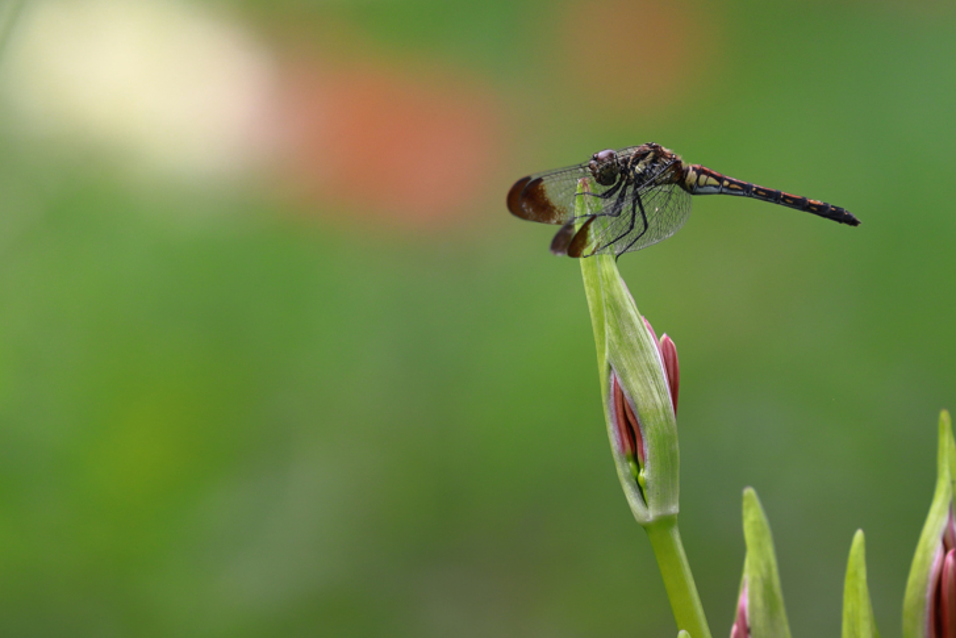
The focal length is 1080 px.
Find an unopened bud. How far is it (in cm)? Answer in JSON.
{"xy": [939, 587], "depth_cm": 15.3}
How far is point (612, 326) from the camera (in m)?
0.137
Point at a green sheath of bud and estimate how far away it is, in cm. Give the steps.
Location: (635, 383)
Opposite edges: (581, 194), (663, 517)
Span in pixels = sqrt((663 - 581)**2 + (517 - 194)**2) = 333 px
Real span ~ 4.2 cm
Distance from the camera = focal length * real span / span in pixels = 1080 * 4.2 / 333 = 13.6 cm
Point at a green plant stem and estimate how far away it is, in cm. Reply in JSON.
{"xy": [687, 600], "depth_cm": 13.1}
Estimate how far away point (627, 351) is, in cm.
13.7
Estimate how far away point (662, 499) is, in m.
0.133
